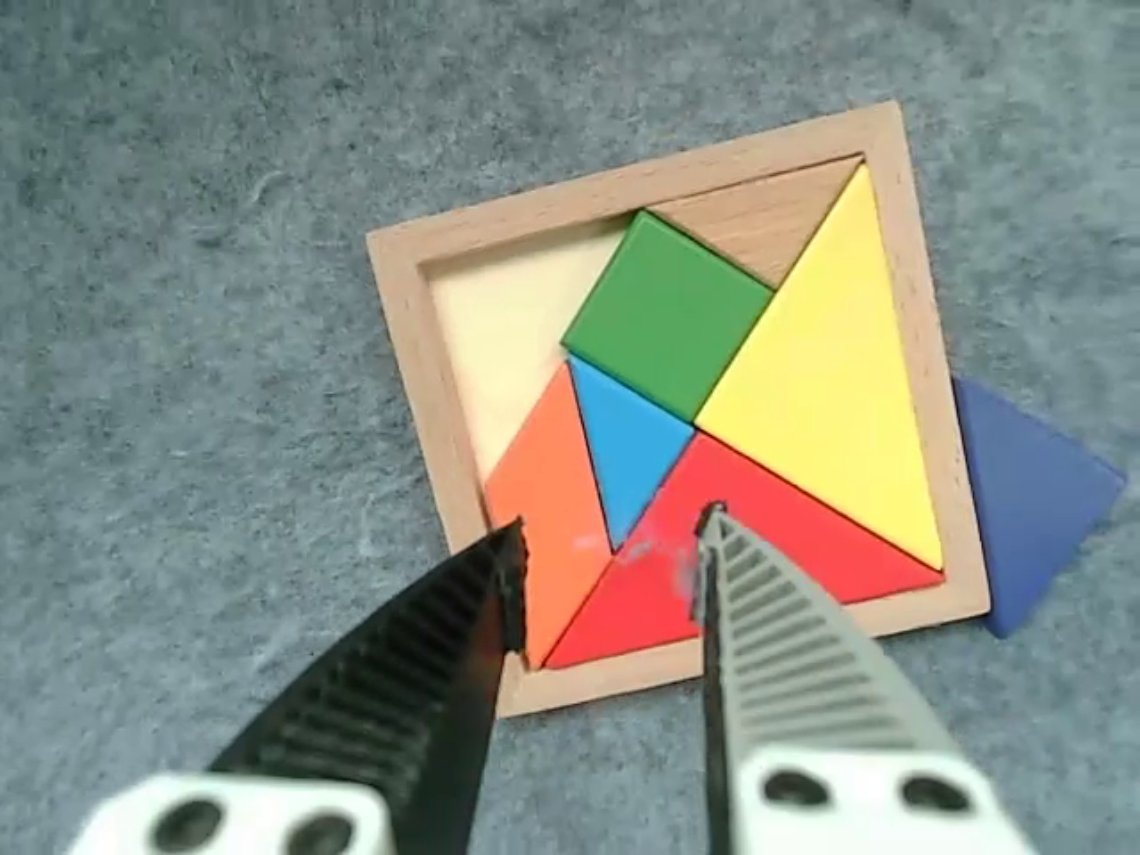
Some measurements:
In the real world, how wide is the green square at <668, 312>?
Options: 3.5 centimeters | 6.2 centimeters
3.5 centimeters
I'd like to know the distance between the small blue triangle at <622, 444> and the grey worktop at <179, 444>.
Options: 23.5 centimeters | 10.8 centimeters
10.8 centimeters
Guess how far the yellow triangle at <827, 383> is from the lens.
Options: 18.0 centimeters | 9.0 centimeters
18.0 centimeters
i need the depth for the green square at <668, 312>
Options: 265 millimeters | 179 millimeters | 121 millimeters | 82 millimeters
179 millimeters
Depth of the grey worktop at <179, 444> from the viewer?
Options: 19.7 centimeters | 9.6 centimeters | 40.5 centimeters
19.7 centimeters
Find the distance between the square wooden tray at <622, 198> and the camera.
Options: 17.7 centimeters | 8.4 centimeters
17.7 centimeters
